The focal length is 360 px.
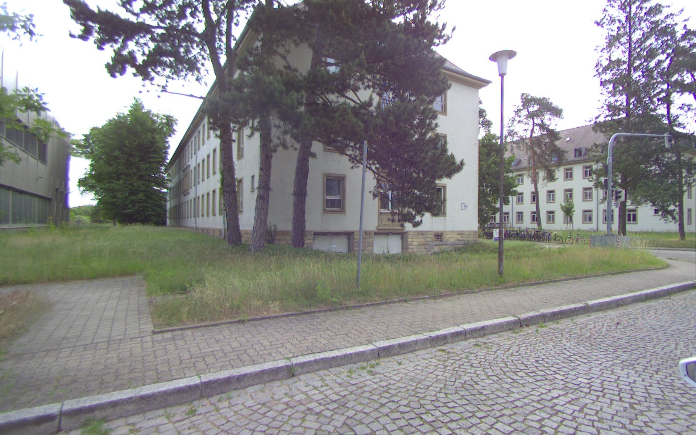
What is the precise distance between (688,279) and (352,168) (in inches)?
616

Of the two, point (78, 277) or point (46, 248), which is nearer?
point (78, 277)

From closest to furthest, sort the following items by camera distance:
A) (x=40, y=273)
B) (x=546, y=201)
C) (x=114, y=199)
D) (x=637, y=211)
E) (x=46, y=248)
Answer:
(x=40, y=273) → (x=46, y=248) → (x=114, y=199) → (x=637, y=211) → (x=546, y=201)

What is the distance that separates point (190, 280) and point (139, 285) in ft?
5.29

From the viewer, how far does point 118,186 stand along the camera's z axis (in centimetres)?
4176

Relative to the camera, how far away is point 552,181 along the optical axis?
2453 inches

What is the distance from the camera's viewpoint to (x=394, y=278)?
773 cm

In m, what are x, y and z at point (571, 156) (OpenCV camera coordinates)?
(37.08, -10.27, 59.89)

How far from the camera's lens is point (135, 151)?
42608mm

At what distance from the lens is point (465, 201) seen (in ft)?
88.4

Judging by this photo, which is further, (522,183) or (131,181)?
(522,183)

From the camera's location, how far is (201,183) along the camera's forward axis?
36.3m

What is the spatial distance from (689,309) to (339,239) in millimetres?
16583

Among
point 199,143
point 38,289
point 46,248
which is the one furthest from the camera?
point 199,143

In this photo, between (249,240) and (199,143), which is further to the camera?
(199,143)

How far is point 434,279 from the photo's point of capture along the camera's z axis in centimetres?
799

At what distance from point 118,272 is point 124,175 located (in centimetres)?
3983

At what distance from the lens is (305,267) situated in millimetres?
7176

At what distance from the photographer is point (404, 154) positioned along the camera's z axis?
15360 millimetres

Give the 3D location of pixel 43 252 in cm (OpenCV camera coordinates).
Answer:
(-909, 93, 1056)

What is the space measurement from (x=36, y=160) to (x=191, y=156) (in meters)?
17.7

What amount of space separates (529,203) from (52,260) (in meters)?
69.9

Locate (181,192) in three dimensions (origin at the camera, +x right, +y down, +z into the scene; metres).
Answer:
(-24.19, -3.76, 51.04)
